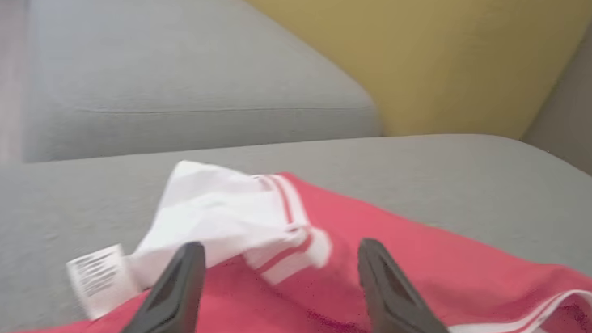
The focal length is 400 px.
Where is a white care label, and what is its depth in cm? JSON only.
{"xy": [104, 284], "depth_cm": 19.2}
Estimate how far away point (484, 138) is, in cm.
58.4
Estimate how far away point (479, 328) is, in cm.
22.0
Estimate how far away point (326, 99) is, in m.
0.653
